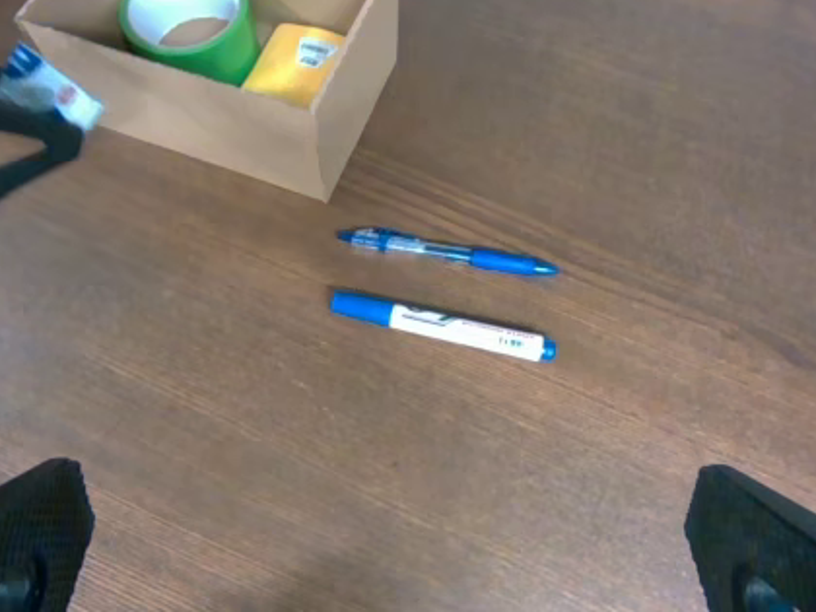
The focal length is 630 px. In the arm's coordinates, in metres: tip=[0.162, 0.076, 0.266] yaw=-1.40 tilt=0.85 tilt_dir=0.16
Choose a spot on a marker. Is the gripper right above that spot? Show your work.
Marker: pixel (471, 333)
Spot straight below the gripper: (384, 530)
Error right in the picture: about 0.051 m
Error up in the picture: about 0.111 m
Picture right, in the arm's axes = (cos(yaw), sin(yaw)) = (cos(-1.40), sin(-1.40)) = (0.170, -0.985)
Picture up, in the arm's axes = (-sin(yaw), cos(yaw)) = (0.985, 0.170)
Move = error right * picture right + error up * picture up = 0.051 * (0.170, -0.985) + 0.111 * (0.985, 0.170) = (0.118, -0.031) m
New position = tip + move = (0.162, 0.076) + (0.118, -0.031) = (0.280, 0.045) m
Length of the move = sqrt(0.118^2 + (-0.031)^2) = 0.122 m
Lined up (within 0.02 m)? 0.122 >= 0.02, so no
